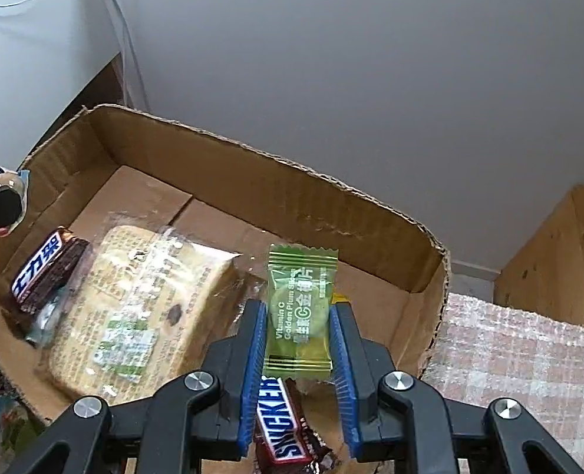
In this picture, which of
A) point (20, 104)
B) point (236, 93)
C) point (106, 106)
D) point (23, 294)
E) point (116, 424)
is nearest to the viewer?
point (116, 424)

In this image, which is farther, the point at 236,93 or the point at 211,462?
the point at 236,93

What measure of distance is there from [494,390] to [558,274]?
0.557 metres

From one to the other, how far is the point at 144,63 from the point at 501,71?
66.3cm

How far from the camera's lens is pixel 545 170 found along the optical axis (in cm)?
56.4

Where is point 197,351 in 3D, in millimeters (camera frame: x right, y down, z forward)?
(-48, 58, 174)

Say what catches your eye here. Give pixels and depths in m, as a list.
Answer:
- green plum-slice packet [299, 313]: 0.124 m
- small teal candy [47, 319]: 0.195 m

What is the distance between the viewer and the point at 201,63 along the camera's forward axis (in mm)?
608

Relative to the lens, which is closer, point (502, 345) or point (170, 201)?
point (502, 345)

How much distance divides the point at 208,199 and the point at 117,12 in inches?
22.34

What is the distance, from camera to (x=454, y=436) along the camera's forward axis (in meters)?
0.064

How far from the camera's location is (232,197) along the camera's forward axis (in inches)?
8.91

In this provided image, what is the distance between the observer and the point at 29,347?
182mm

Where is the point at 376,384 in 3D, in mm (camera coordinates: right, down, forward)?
(20, 36, 81)

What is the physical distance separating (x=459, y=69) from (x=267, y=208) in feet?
1.444

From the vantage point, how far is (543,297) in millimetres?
606

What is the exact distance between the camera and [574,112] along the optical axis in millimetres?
442

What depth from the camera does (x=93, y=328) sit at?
16.8 centimetres
